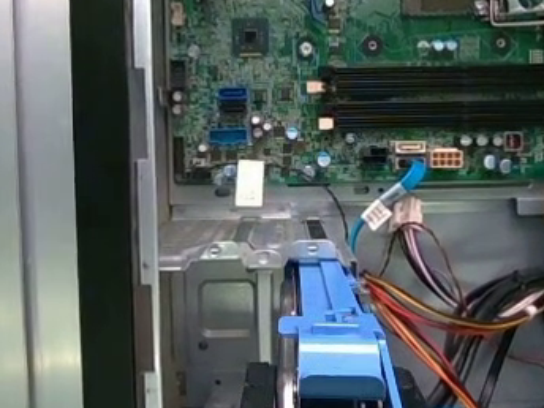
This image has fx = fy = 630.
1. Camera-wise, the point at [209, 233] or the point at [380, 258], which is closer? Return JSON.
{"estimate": "point at [209, 233]"}
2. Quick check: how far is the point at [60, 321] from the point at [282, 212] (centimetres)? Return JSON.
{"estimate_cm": 16}
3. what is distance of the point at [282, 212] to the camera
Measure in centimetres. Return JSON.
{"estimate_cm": 37}
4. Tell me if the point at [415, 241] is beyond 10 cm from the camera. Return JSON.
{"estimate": true}
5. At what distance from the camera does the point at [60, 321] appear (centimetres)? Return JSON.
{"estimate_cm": 40}
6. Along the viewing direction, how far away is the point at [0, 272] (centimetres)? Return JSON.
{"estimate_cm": 40}
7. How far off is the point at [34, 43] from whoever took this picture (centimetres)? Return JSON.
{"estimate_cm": 38}
